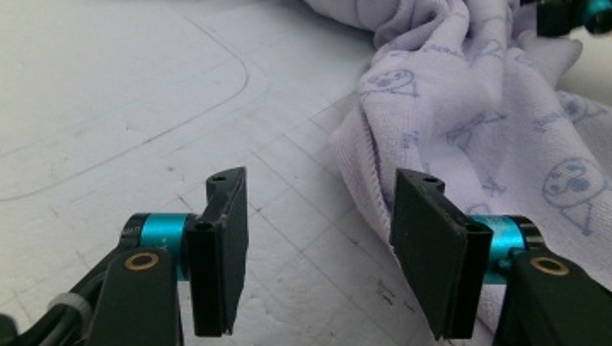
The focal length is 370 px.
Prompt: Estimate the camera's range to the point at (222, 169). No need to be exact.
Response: About 6 in from the camera.

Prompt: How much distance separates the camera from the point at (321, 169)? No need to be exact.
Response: 7 in, roughly.

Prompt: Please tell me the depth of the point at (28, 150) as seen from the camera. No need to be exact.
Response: Estimated at 5 in.

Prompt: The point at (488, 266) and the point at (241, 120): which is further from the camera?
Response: The point at (241, 120) is the farther one.

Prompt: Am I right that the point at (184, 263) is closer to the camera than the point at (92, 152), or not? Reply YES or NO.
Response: YES

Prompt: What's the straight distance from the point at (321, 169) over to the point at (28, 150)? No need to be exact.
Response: I get 5 in.

